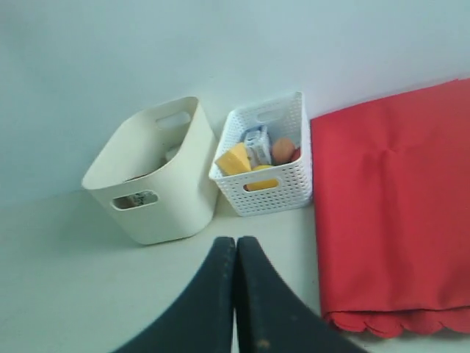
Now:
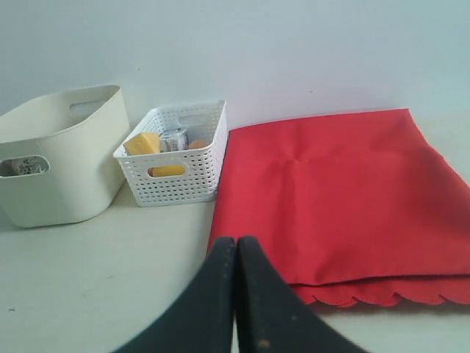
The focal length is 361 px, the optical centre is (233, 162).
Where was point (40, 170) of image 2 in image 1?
[151, 200]
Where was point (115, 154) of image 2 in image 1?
[211, 175]
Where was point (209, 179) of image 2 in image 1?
[303, 187]
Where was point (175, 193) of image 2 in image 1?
[272, 202]
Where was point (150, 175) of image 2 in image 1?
[246, 190]
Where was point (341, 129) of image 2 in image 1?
[437, 104]
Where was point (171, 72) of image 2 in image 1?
[244, 73]
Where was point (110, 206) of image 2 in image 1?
[213, 217]
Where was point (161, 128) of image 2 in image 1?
[241, 128]
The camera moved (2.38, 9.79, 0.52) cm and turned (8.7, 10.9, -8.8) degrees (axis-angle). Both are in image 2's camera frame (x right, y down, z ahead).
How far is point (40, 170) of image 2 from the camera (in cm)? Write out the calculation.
Match in image 1: (151, 200)
Lens distortion: small
With the camera's turn undone = (151, 200) rotated by (-8.7, -10.9, 8.8) degrees = (61, 241)
Shift in y = 241 - 170 = 71 px
Pixels from centre = 241 - 162 = 79 px
Depth = (focal length * move down - pixels from centre * move ahead) / shift = (361 * 9.79 - 79 * 0.52) / 71 = (3534.19 - 41.08) / 71 = 3493.11 / 71 = 49.2 cm
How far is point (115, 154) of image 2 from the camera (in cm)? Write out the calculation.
Match in image 1: (211, 175)
Lens distortion: small
With the camera's turn undone = (211, 175) rotated by (-8.7, -10.9, 8.8) degrees = (133, 223)
Shift in y = 223 - 154 = 69 px
Pixels from centre = 223 - 162 = 61 px
Depth = (focal length * move down - pixels from centre * move ahead) / shift = (361 * 9.79 - 61 * 0.52) / 69 = (3534.19 - 31.72) / 69 = 3502.47 / 69 = 50.8 cm
